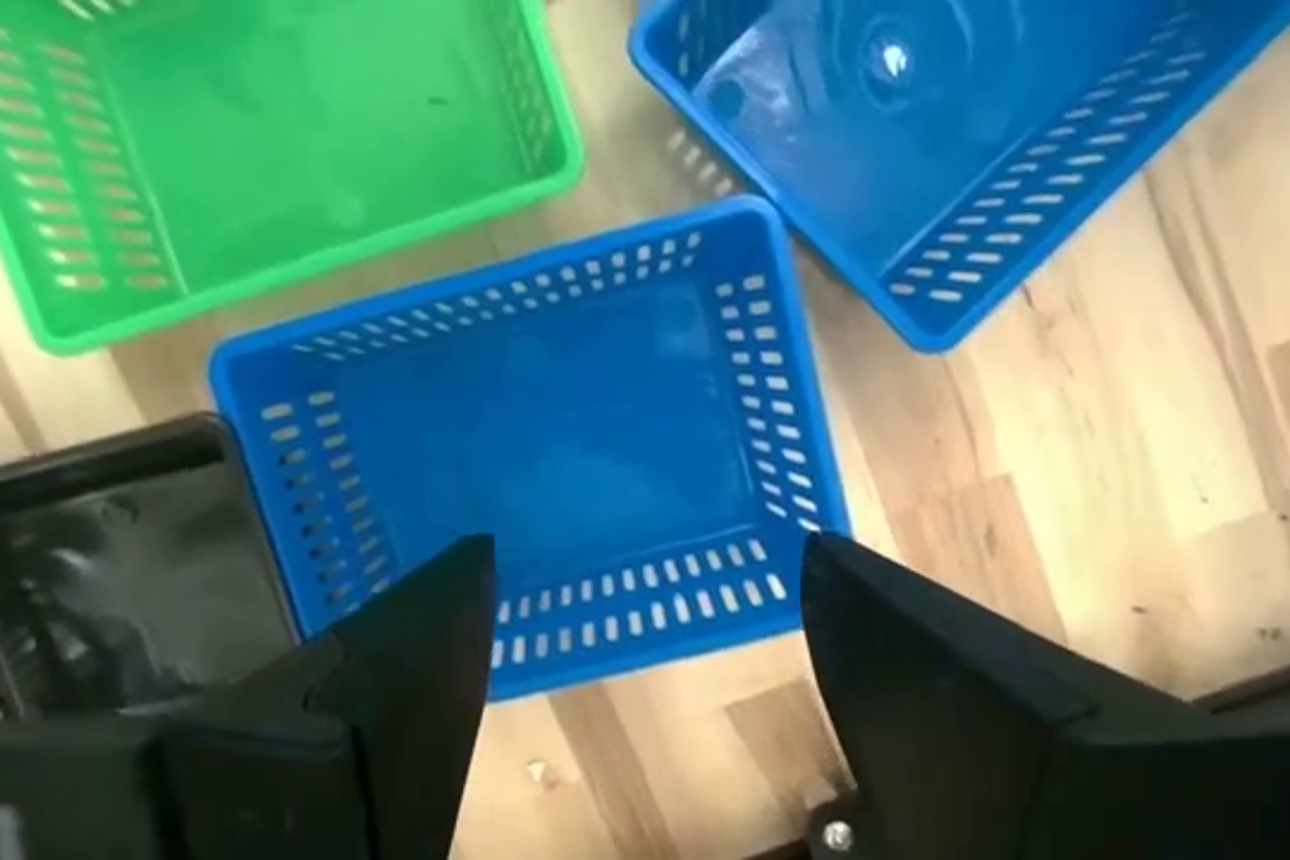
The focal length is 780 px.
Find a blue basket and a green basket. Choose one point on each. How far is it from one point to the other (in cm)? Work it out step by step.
Blue basket: at (557, 402), depth: about 25.9 cm
Green basket: at (218, 144), depth: about 25.2 cm
Offset in the image plane: about 13.9 cm
Depth offset = 25.9 - 25.2 = 0.7 cm
Distance = sqrt(offset in the image plane^2 + depth offset^2) = sqrt(13.9^2 + 0.7^2) = 13.9 cm
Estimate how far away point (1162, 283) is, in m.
0.250
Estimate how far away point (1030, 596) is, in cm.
26.5
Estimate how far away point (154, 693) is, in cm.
28.0
